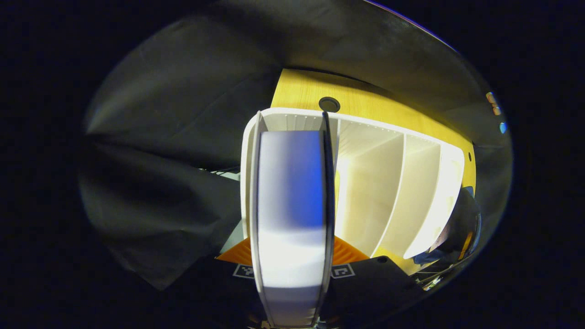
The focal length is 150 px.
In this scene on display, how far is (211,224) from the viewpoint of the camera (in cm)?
61.1

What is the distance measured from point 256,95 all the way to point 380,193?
442 millimetres

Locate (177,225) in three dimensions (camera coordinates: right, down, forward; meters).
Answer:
(-0.406, 0.231, 0.358)

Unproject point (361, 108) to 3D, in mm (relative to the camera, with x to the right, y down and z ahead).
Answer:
(194, -193, 351)

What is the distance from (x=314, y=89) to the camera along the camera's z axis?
1.179ft

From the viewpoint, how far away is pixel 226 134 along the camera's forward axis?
1.451 feet

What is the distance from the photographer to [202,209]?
49.9 centimetres

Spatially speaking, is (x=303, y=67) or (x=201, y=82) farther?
(x=303, y=67)

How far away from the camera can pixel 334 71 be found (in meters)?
0.283

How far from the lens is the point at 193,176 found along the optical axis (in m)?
0.392

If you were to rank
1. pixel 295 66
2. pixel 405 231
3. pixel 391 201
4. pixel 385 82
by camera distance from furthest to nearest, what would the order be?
pixel 295 66 > pixel 385 82 > pixel 405 231 > pixel 391 201

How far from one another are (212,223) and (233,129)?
537 millimetres

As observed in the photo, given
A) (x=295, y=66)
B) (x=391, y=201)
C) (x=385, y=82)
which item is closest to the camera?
(x=391, y=201)

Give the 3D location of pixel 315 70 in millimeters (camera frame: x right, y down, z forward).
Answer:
(68, -337, 349)

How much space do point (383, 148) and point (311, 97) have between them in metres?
0.279

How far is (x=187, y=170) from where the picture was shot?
0.361 meters

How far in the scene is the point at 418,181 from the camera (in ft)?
0.570

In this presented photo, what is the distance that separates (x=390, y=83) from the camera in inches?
9.66

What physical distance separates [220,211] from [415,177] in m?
0.759

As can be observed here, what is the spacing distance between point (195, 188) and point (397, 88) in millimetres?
707

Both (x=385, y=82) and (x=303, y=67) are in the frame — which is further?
(x=303, y=67)

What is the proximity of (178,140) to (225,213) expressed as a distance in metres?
0.533

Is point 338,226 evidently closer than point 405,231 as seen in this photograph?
No
